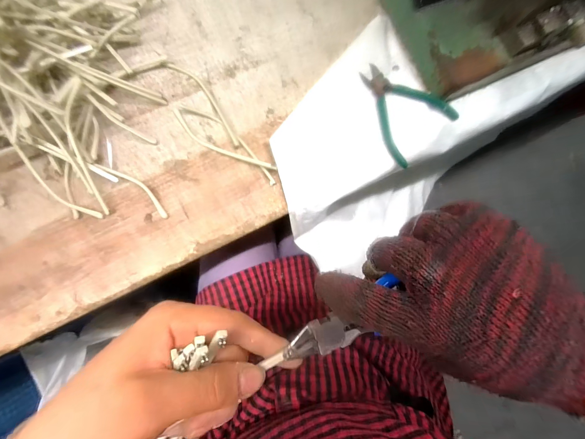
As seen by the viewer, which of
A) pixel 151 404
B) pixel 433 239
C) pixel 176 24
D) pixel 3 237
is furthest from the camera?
pixel 176 24

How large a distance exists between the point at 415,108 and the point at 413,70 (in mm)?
54

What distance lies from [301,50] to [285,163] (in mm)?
154

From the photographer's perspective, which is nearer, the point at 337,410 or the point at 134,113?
the point at 337,410

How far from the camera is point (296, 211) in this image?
1.016 feet

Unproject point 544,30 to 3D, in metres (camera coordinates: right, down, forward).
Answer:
(0.276, -0.206, 0.288)

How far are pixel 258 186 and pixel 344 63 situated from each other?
0.588 ft

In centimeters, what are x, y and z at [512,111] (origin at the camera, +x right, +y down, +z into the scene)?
(29.9, -14.7, 35.8)

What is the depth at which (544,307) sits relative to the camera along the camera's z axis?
5.13 inches

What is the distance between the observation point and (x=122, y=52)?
0.311 meters

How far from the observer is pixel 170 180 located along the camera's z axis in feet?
0.982

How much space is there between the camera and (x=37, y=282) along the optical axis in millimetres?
274

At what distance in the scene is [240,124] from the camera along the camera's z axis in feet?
1.026

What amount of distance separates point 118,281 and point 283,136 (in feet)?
0.791

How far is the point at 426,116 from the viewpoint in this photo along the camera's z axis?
32.5 cm

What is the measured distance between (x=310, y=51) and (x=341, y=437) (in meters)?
0.410

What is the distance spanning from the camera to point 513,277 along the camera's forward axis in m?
0.135

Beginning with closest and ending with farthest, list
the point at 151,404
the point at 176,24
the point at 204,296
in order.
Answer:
the point at 151,404 < the point at 176,24 < the point at 204,296

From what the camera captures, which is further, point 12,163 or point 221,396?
point 12,163

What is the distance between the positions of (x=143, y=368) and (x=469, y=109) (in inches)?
16.89

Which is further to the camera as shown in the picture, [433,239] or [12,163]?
[12,163]

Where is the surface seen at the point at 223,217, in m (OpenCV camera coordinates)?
(-0.078, -0.002, 0.299)

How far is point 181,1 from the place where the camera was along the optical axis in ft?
1.069
